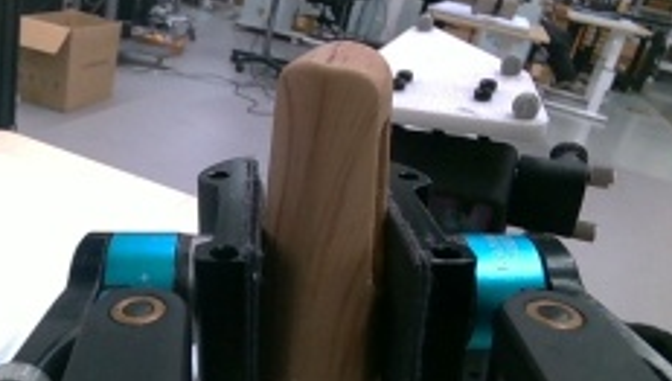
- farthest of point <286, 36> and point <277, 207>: point <286, 36>
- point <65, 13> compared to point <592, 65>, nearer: point <65, 13>
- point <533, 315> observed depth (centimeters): 7.2
